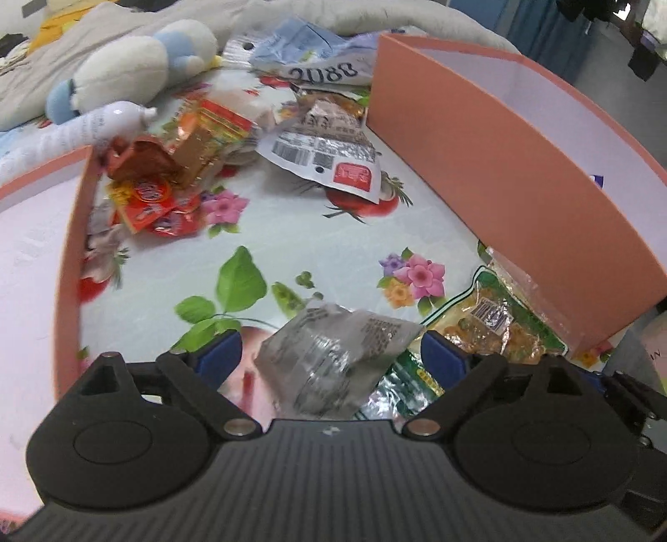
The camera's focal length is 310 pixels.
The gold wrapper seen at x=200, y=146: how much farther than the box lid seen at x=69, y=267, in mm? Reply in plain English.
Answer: Roughly 79 mm farther from the camera.
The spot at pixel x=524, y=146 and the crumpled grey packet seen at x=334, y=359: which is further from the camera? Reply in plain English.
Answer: The farther one is the spot at pixel x=524, y=146.
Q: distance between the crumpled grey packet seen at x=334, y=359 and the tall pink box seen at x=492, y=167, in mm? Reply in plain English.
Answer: Looks like 188 mm.
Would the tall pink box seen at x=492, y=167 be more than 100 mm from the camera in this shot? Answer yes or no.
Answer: yes
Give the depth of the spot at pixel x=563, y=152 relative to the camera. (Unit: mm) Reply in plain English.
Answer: Roughly 154 mm from the viewpoint.
